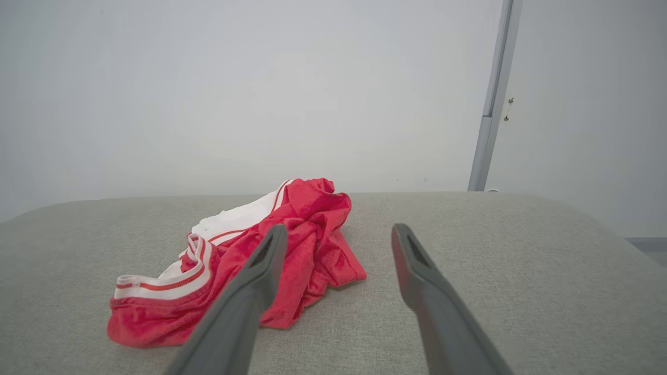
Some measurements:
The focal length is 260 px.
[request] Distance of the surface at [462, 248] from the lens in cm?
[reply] 30.1
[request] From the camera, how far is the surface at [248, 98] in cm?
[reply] 55.0
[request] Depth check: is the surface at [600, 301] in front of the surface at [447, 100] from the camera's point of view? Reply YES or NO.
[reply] YES
